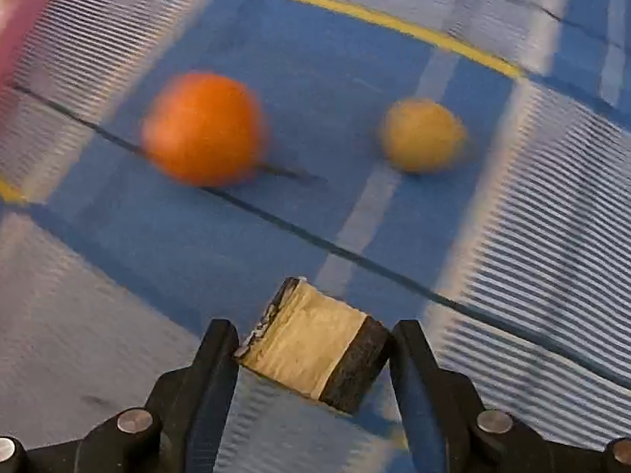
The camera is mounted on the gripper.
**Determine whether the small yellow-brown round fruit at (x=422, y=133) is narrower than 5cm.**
yep

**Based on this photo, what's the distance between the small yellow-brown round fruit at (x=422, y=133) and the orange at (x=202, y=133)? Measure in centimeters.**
7.6

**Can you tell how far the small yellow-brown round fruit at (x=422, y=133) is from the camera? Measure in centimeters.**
16.1

